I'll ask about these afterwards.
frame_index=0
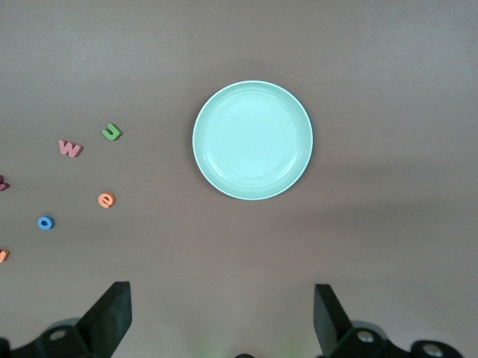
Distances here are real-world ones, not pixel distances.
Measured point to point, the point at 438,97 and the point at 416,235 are 253 mm apart.
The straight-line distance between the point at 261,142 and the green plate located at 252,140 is 17 mm.
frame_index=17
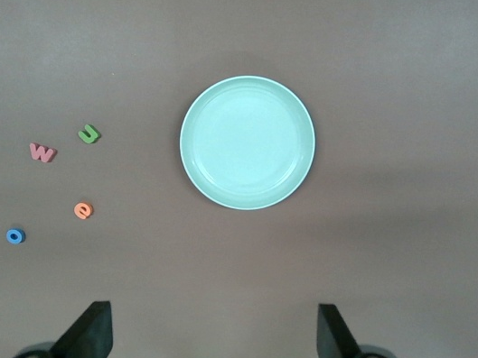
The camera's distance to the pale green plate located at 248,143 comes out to 535 mm.
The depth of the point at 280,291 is 598 mm.
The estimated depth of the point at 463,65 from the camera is 515 mm.
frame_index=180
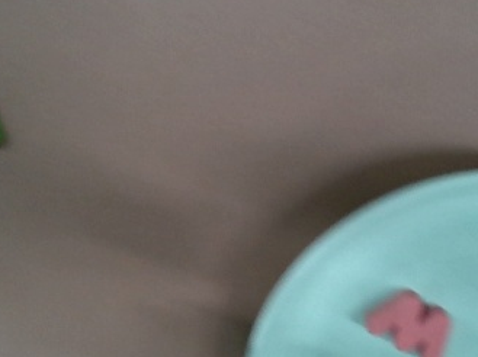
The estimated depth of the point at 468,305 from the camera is 228 mm.
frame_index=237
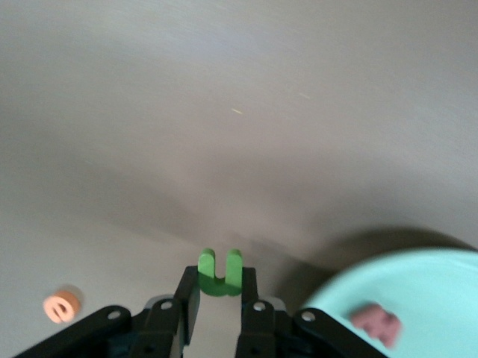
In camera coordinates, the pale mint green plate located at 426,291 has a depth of 200 mm.
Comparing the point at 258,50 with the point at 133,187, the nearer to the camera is the point at 258,50.
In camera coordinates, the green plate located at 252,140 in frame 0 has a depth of 534 mm.
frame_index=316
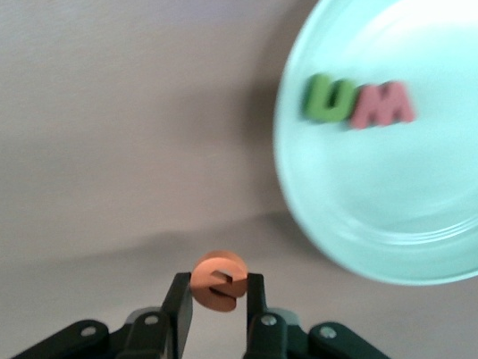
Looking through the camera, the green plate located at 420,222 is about 218 mm away.
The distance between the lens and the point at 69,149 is 190 mm.
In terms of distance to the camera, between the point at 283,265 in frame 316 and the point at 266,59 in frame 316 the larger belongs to the point at 283,265 in frame 316.
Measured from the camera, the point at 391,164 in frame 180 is 221 mm away.
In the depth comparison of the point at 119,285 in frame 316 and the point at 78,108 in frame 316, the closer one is the point at 78,108 in frame 316.
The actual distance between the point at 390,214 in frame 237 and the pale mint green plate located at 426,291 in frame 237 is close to 62 mm.
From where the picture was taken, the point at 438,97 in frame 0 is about 516 mm away.
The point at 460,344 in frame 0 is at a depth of 638 mm.
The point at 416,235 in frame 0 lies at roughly 578 mm from the camera.
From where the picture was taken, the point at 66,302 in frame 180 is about 255 mm away.
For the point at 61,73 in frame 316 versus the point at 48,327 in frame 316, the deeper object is the point at 48,327 in frame 316.
